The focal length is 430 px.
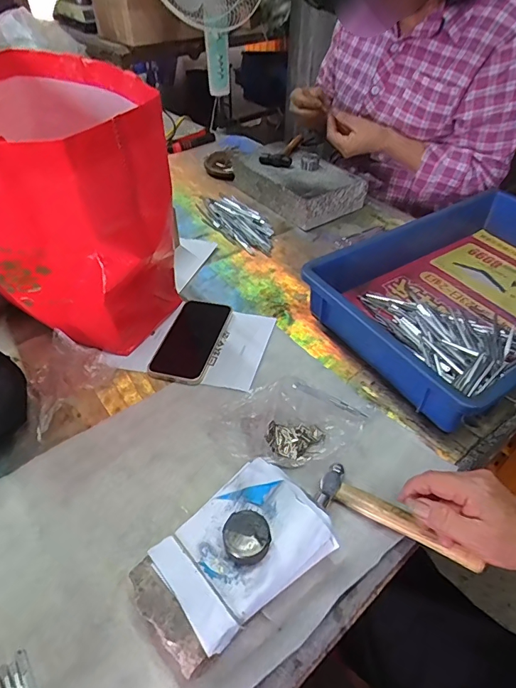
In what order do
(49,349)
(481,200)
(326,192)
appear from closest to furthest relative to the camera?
(49,349) < (481,200) < (326,192)

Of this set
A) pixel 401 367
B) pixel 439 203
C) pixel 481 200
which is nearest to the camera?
pixel 401 367

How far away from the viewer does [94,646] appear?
352 millimetres

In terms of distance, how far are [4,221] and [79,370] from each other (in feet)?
0.634

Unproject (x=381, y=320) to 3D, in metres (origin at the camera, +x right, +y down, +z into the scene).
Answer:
(0.172, -0.033, 0.603)

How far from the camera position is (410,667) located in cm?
39.6

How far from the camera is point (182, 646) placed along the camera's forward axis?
0.320m

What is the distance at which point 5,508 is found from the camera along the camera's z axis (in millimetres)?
428

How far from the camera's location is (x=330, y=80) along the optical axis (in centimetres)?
92.0

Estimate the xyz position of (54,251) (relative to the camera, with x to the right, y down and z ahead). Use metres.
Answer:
(-0.220, -0.100, 0.468)

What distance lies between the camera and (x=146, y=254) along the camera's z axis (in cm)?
50.6

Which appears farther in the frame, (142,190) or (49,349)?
(49,349)

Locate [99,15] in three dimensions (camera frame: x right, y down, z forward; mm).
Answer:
(-477, -987, 1298)

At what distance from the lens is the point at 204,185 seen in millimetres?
889

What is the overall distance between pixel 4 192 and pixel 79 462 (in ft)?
0.909

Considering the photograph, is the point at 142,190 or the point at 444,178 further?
the point at 444,178

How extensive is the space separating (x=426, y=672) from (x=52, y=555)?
0.356 m

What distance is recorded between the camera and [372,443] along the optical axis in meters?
0.478

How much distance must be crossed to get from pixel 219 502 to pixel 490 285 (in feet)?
1.690

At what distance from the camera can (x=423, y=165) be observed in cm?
76.7

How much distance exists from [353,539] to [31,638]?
28.6 cm

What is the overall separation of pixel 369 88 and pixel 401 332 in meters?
0.516

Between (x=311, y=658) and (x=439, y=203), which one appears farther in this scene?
(x=439, y=203)
